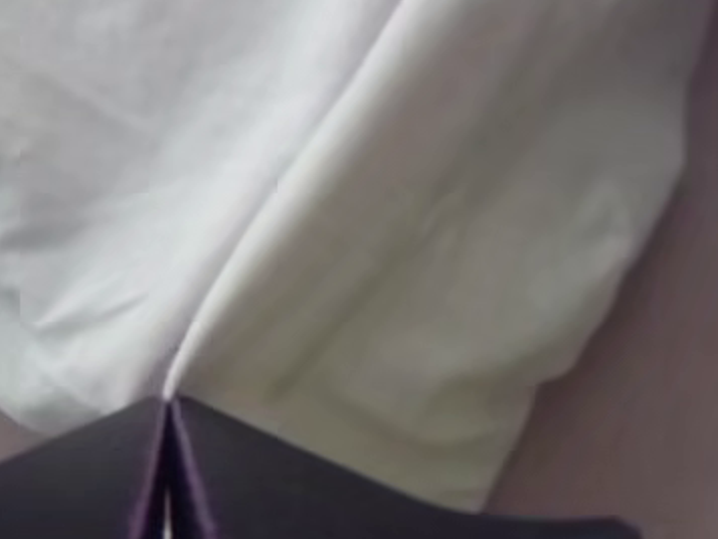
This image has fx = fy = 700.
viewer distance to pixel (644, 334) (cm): 19.3
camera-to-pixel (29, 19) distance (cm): 16.8
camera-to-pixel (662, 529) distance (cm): 19.2
